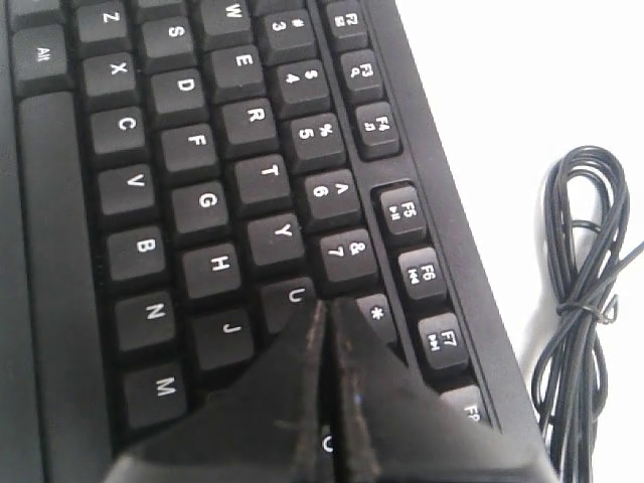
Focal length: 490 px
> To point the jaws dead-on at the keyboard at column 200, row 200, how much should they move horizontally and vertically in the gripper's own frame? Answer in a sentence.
To center the keyboard at column 200, row 200 on the tool axis, the gripper moves 3.6 centimetres to the left and 2.9 centimetres up.
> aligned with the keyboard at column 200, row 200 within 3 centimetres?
no
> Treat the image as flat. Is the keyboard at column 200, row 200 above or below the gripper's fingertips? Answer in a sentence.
The keyboard at column 200, row 200 appears above the gripper's fingertips in the image.
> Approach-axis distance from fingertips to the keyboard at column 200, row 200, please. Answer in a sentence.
In the gripper's forward direction, the gap from the tips to the keyboard at column 200, row 200 measures 3.6 centimetres.
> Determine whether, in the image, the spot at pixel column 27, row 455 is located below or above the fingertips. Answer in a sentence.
In the image, the spot at pixel column 27, row 455 is below the fingertips.
